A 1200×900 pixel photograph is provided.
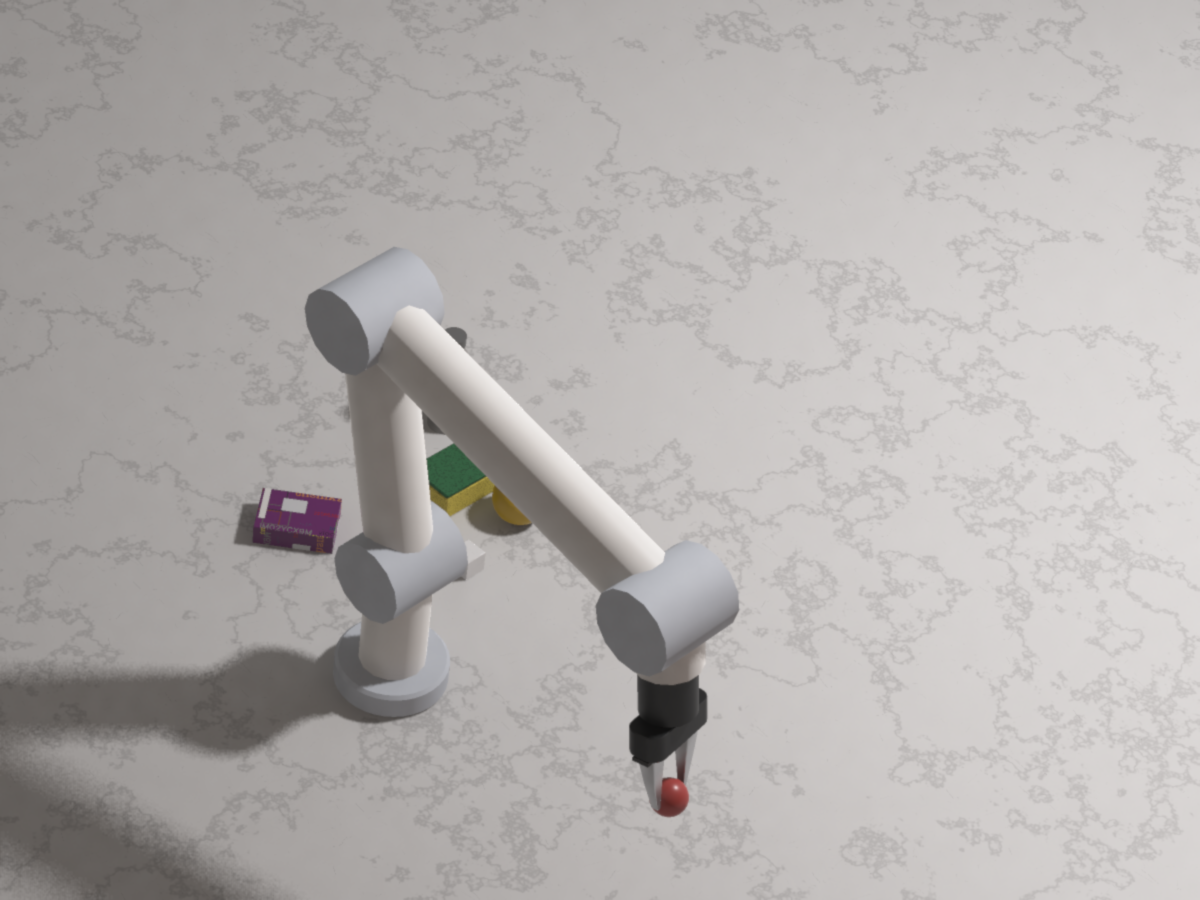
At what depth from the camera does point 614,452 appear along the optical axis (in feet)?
14.988

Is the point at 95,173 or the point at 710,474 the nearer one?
the point at 710,474

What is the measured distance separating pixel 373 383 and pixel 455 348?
0.110 metres

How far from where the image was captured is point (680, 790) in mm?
3942

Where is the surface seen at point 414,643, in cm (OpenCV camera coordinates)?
(-20.8, 21.7, 417.5)

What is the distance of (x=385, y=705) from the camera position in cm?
419.3

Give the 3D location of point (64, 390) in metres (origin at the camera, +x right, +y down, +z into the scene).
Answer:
(-0.655, -0.073, 4.549)

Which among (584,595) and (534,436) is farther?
(584,595)

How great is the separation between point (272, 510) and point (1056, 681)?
944mm

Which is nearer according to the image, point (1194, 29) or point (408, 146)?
point (408, 146)

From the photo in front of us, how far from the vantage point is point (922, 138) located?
16.699ft

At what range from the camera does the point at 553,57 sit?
513.8 centimetres

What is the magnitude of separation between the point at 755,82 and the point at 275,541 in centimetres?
114.6

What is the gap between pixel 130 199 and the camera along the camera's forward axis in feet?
15.830

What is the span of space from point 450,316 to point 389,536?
710mm

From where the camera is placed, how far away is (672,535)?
447.2cm

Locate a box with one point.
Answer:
(297,520)

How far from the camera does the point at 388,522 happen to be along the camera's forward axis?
4.053 m
